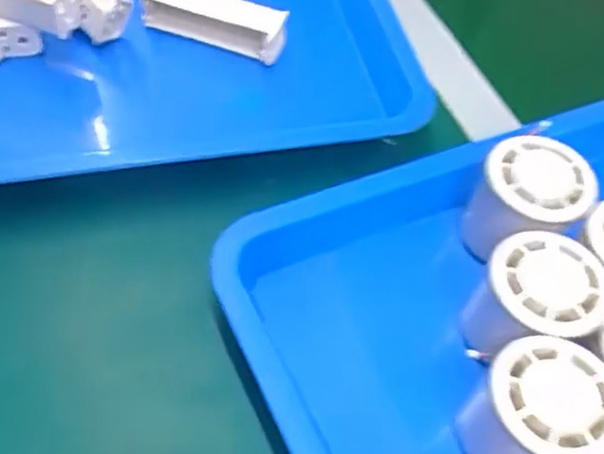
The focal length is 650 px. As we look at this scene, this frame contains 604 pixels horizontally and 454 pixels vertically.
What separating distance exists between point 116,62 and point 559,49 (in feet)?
3.132

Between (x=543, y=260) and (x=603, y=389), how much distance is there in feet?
0.223

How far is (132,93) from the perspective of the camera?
1.667 ft

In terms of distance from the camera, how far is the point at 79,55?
18.52 inches

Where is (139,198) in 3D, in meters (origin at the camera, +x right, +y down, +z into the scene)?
(-0.104, -0.018, 0.412)

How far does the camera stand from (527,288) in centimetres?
32.5

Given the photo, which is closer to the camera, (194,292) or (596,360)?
(596,360)

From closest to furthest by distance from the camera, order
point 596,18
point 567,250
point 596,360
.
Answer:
point 596,360
point 567,250
point 596,18

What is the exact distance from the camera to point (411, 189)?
39.5 centimetres

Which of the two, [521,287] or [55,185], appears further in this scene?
[55,185]

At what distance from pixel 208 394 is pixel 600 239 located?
0.717 ft

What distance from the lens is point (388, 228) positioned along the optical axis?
1.282 ft

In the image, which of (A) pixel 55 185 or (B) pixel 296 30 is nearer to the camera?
(A) pixel 55 185

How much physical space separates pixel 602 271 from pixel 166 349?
0.746 ft

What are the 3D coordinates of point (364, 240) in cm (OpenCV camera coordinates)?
(3.6, 0.8, 38.7)

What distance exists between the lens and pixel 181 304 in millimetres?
369

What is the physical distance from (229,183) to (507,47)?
99.2cm

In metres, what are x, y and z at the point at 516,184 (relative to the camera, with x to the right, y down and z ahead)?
(0.115, -0.022, 0.363)

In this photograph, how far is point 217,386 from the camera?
0.343 m

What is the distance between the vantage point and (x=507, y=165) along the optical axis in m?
0.368

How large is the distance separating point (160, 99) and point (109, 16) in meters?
0.078

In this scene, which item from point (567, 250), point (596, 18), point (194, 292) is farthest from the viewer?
point (596, 18)

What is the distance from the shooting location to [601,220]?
0.353 m
